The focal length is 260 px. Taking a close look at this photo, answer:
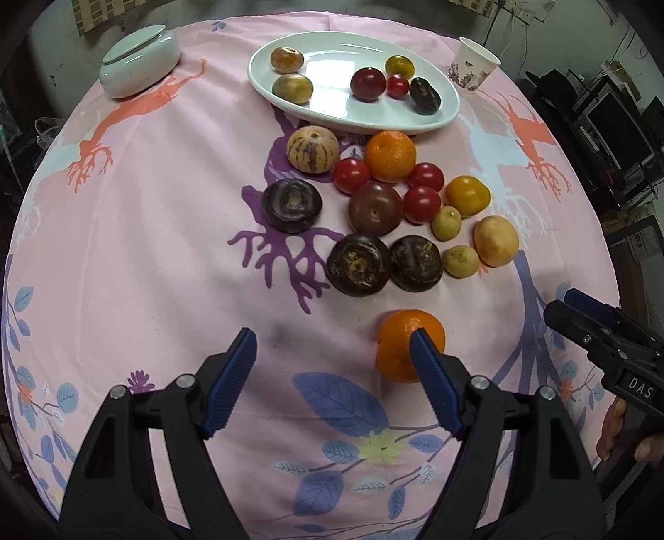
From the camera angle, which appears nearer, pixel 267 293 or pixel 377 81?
pixel 267 293

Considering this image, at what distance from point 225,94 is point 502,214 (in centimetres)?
33.3

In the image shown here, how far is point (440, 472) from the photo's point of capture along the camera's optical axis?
0.133 meters

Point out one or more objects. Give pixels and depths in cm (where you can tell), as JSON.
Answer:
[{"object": "white oval plate", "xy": [332, 112]}, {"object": "white lidded jar", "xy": [138, 60]}, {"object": "paper cup", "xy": [474, 67], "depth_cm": 24.1}]

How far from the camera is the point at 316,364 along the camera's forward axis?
158mm

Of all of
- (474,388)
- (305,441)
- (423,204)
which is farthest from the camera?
(423,204)

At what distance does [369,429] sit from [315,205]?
6.33 inches

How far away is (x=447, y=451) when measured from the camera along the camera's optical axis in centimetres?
14.2

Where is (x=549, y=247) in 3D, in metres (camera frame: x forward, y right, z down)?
(0.218, 0.254, -0.019)

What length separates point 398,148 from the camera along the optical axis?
18.0 cm

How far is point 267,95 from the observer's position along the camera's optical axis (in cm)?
19.1

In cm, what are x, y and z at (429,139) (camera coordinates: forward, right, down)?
(24.1, 10.7, -13.6)

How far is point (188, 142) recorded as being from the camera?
7.90 inches

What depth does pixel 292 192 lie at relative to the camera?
174mm

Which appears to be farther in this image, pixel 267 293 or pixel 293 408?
pixel 267 293

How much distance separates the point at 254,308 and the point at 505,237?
20.4 centimetres

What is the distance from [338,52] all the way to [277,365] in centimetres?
39.5

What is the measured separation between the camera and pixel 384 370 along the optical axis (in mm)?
140
